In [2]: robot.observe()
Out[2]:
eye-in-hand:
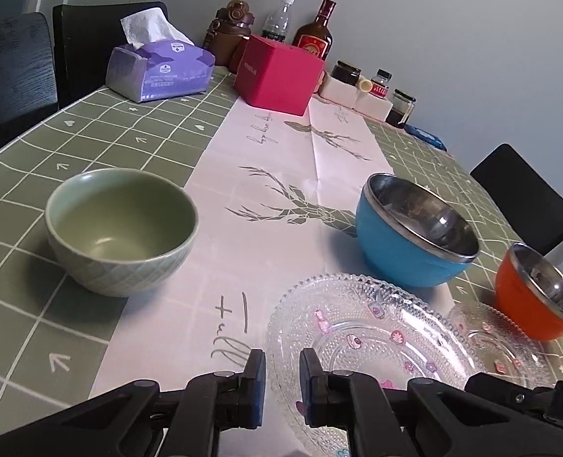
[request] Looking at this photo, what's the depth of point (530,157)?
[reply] 103.6 cm
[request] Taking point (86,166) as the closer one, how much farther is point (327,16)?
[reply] 50.8 cm
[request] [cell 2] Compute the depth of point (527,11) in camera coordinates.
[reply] 77.9 cm
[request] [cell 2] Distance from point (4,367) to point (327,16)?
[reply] 95.8 cm
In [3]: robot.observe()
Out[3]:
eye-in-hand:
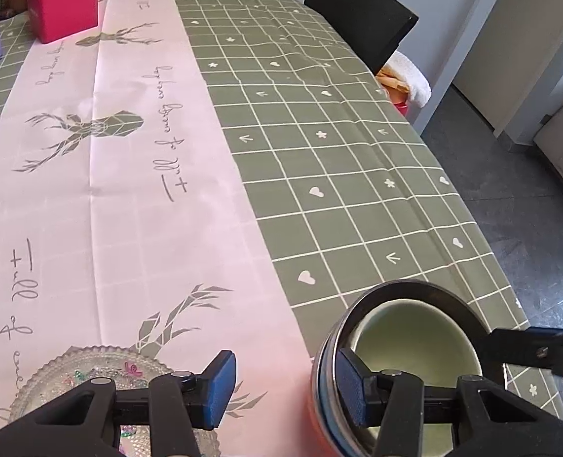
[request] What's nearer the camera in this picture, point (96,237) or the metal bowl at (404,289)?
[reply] The metal bowl at (404,289)
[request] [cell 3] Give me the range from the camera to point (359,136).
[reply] 47.0 cm
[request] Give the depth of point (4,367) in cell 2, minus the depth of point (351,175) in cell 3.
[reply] -27.1 cm
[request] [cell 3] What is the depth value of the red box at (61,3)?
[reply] 47.0 cm
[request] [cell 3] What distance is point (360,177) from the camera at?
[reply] 42.0 cm
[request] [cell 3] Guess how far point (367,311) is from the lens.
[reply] 19.8 cm
